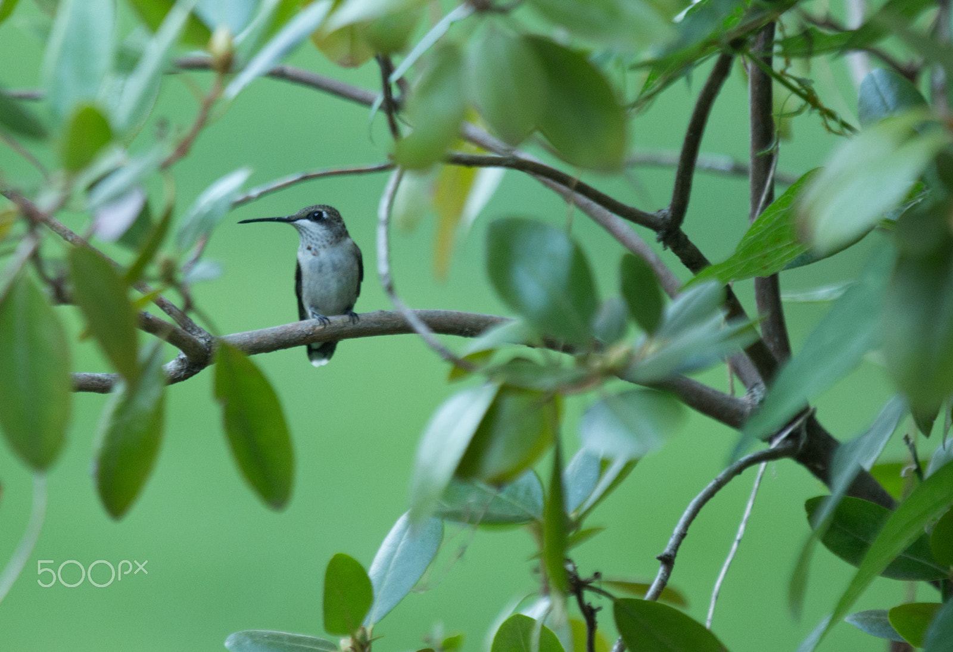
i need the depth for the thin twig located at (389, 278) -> 18.8 inches
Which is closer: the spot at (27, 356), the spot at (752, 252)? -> the spot at (27, 356)
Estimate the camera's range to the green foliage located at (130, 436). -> 17.8 inches
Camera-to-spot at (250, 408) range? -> 18.9 inches
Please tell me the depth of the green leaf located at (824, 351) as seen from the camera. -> 17.3 inches
